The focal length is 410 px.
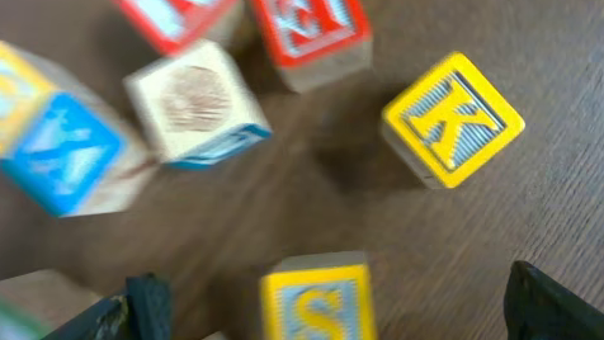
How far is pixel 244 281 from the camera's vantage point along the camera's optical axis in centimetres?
15.7

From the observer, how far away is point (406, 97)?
12.2 cm

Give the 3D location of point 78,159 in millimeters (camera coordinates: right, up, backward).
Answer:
(-72, 4, -137)

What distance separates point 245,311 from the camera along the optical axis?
15.7cm

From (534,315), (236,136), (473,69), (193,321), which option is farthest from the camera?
(193,321)

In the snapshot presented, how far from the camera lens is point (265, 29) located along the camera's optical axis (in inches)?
5.08

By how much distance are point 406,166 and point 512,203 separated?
0.131 ft

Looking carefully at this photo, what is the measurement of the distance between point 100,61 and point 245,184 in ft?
0.262

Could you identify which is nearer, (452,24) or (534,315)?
(534,315)

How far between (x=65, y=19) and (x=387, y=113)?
14.4 cm

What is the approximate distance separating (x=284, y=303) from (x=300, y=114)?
0.069 m

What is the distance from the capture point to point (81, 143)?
0.448 ft

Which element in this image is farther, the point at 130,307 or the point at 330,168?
the point at 330,168

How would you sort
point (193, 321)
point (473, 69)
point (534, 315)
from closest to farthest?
point (534, 315)
point (473, 69)
point (193, 321)

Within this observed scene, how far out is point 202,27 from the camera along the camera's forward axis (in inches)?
5.25

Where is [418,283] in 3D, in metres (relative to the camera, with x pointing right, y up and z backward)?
(0.042, -0.041, -0.149)

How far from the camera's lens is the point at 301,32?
0.127 meters

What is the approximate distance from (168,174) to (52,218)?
51 mm

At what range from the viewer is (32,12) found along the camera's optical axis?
6.97 inches

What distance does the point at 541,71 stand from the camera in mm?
146

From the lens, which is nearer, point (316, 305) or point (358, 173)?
point (316, 305)

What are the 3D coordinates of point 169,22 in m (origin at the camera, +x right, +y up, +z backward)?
(-0.043, 0.049, -0.135)

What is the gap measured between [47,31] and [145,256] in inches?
4.10
